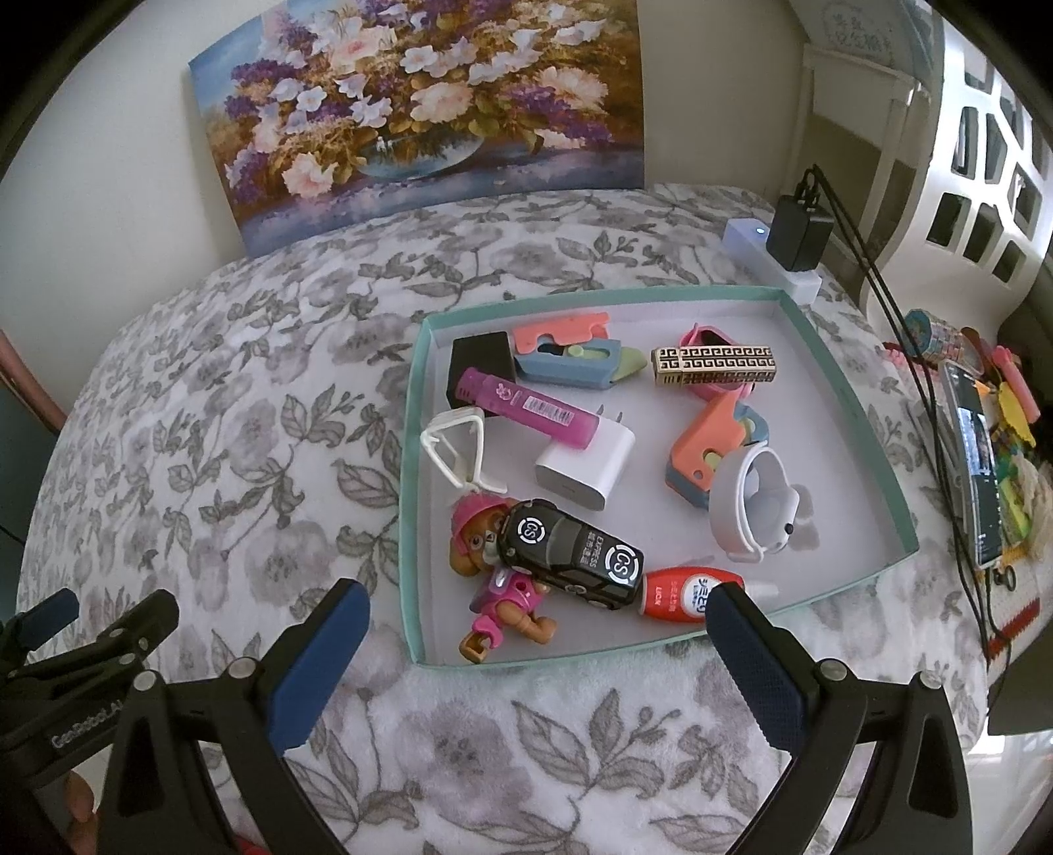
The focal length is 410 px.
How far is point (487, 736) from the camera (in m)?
0.164
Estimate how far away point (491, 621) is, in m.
0.165
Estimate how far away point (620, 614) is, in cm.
18.8
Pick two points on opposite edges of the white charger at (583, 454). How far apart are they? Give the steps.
Physical size ≈ 4.7 cm
Endpoints: (564, 496), (602, 417)
Size in the image = √((602 − 564)² + (496 − 417)²) = 88 px
